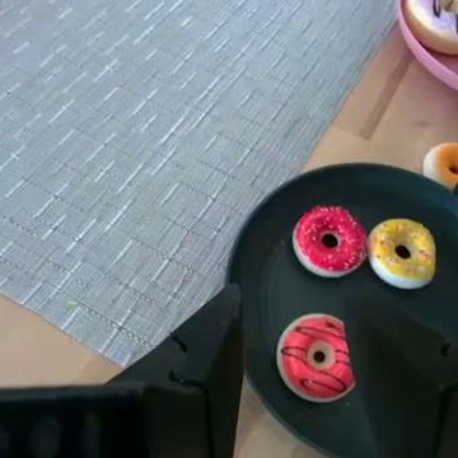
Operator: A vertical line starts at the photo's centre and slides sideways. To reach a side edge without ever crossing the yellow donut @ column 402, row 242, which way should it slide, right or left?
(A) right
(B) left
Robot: B
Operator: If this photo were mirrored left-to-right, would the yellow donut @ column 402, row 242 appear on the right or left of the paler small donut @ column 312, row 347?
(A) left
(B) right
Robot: A
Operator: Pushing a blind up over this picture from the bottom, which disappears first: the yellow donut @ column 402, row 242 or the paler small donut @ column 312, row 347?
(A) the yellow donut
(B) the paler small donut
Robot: B
